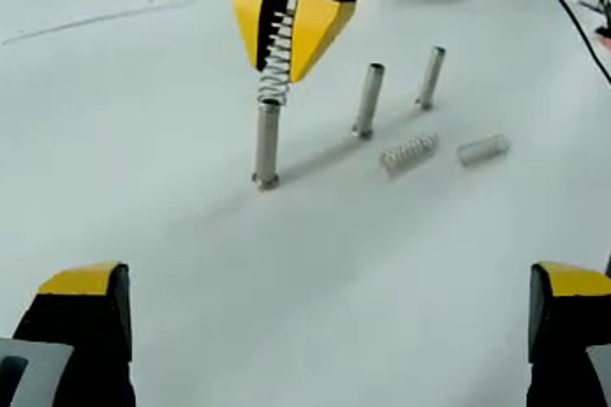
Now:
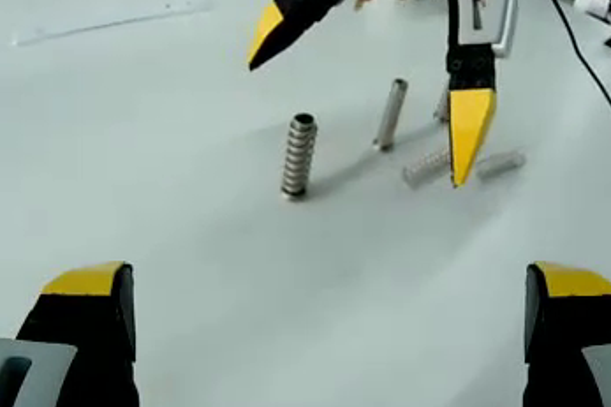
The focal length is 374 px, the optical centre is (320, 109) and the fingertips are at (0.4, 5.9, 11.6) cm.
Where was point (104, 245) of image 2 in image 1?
[88, 241]
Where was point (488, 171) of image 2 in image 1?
[471, 157]
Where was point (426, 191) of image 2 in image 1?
[405, 178]
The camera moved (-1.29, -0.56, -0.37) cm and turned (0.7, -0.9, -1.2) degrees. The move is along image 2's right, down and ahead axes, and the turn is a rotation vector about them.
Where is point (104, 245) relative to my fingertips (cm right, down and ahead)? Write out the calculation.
Match in image 1: (88, 241)
Lens distortion: too large to triangulate
Depth by eye: about 17.4 cm
Right of the camera: about -12.1 cm
Down from the camera: about 7.7 cm
From the fingertips = (right, down, depth) - fingertips = (-12.1, 7.7, 17.4) - (0.4, 5.9, 11.6) = (-12.5, 1.8, 5.8) cm
If I closed now, would that point be between the fingertips? no
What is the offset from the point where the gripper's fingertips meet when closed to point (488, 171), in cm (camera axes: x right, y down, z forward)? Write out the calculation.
Match in image 1: (471, 157)
Lens distortion: too large to triangulate
Depth by eye: about 27.7 cm
Right of the camera: about 13.6 cm
Down from the camera: about 5.1 cm
From the fingertips = (right, down, depth) - fingertips = (13.6, 5.1, 27.7) - (0.4, 5.9, 11.6) = (13.2, -0.8, 16.1) cm
If I closed now, would that point be between the fingertips? no
